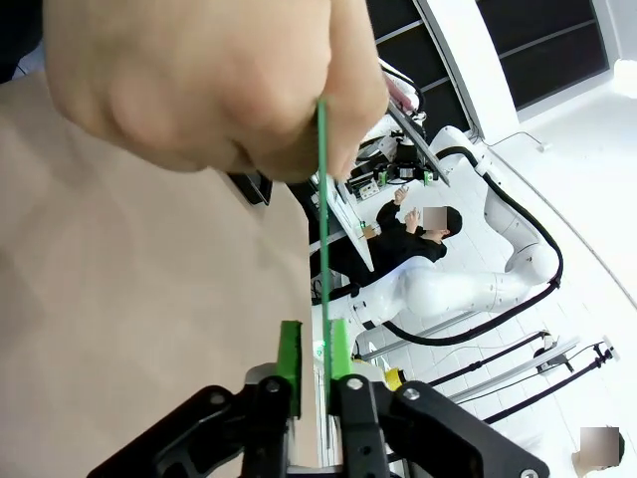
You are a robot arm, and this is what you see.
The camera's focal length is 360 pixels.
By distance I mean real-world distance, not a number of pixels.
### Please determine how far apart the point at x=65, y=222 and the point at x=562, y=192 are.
Roughly 4.07 m in a straight line.

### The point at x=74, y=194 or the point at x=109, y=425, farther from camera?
That's the point at x=74, y=194.

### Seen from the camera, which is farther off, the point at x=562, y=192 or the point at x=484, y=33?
The more distant is the point at x=484, y=33.

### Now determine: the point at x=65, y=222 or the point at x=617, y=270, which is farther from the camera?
The point at x=617, y=270 is further.

